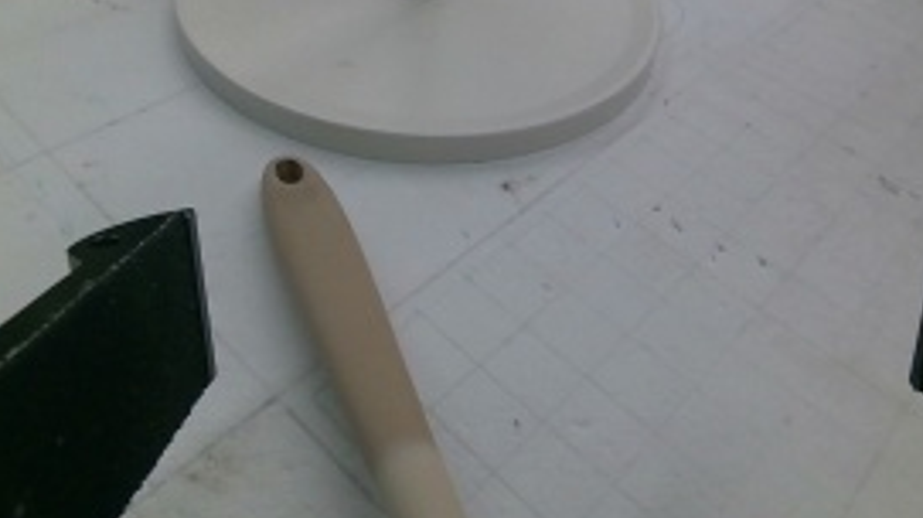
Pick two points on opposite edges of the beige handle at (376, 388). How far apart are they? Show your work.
True span ≈ 1.6 cm
Edge pixels: (344, 403), (406, 376)
Span in pixels = √((406 - 344)² + (403 - 376)²) = 68 px
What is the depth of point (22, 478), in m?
0.061
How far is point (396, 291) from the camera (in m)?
0.224
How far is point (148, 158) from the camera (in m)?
0.252
